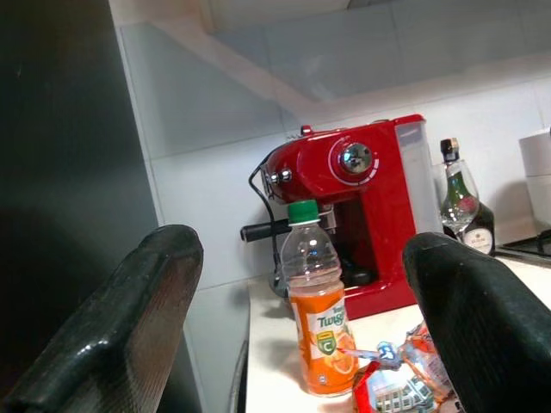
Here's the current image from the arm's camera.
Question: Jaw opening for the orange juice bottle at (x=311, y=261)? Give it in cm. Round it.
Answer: 5 cm.

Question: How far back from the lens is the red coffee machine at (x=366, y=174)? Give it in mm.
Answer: 503 mm.

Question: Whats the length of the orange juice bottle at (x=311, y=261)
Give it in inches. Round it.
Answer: 7 in.

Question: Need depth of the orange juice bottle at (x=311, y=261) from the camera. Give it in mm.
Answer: 326 mm.

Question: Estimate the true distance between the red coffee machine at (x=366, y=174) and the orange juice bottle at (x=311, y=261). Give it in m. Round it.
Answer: 0.22 m.

